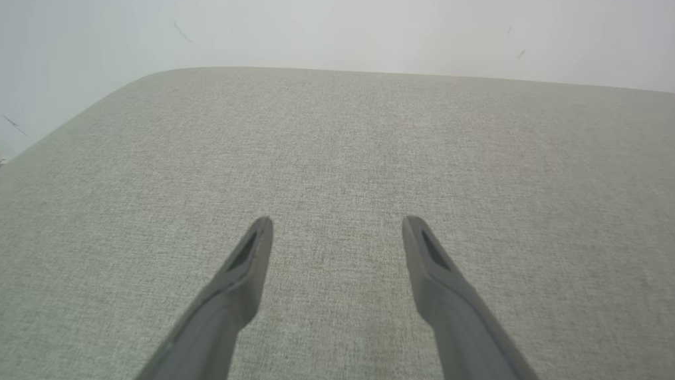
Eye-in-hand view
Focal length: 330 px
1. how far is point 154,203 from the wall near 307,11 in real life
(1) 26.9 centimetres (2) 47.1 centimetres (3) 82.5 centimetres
2
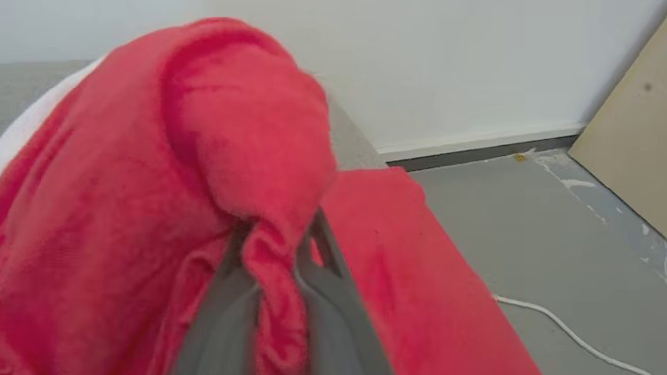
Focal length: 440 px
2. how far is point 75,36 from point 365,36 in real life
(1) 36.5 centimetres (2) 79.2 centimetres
1
